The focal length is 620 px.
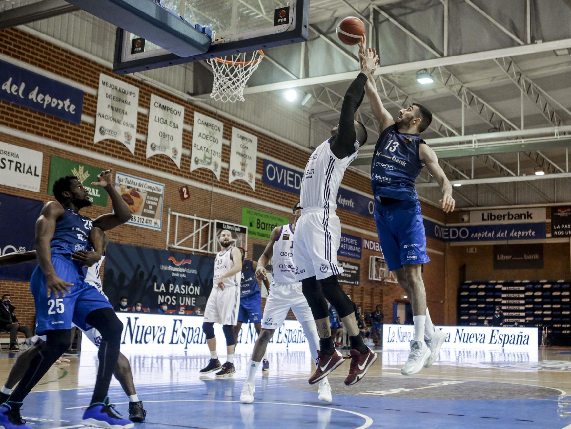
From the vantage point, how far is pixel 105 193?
17.0 m

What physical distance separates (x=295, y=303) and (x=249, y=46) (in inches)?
146

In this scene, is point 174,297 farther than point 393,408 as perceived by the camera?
Yes

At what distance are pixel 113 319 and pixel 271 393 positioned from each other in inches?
103

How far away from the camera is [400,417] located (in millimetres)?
5026

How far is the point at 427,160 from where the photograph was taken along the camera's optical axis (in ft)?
17.9

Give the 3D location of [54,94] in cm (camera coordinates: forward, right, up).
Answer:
(1579, -589, 304)

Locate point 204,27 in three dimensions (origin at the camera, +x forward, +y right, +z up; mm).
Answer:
(8722, -1143, 2625)

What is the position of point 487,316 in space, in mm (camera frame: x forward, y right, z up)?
(34635, 11295, -5684)

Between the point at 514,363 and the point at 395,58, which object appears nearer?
the point at 514,363

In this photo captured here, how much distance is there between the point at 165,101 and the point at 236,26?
10.4 m

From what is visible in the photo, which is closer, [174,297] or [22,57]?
[22,57]

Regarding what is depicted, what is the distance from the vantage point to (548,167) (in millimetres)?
31060

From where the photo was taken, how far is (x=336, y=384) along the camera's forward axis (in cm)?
766

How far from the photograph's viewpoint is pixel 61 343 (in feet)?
14.1

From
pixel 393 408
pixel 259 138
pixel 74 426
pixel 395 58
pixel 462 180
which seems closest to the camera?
pixel 74 426

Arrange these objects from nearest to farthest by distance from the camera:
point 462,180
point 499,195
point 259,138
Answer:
point 259,138 < point 462,180 < point 499,195

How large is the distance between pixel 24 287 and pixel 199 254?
5930 mm

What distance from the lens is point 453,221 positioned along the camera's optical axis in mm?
35955

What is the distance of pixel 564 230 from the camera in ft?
106

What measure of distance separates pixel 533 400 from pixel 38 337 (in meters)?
4.71

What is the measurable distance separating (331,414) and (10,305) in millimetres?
11380

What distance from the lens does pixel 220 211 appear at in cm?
2067
